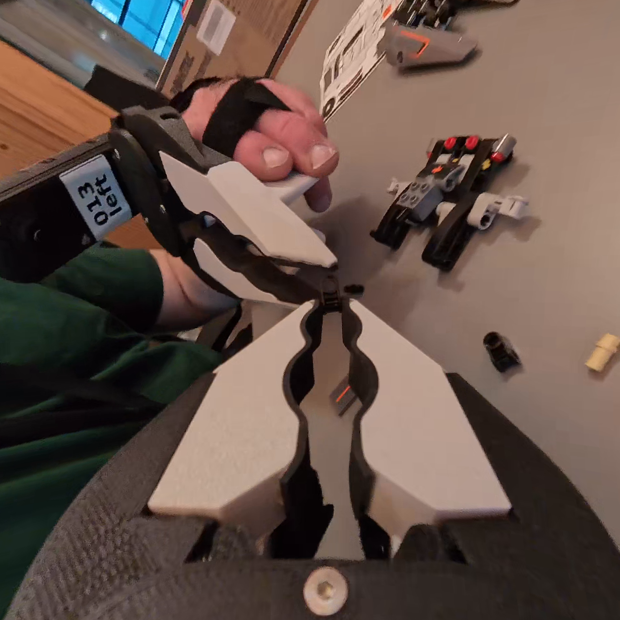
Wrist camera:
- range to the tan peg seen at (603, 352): 0.110 metres
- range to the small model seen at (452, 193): 0.187 metres
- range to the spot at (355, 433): 0.075 metres
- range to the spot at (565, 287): 0.132 metres
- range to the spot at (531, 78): 0.187 metres
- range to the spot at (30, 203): 0.193 metres
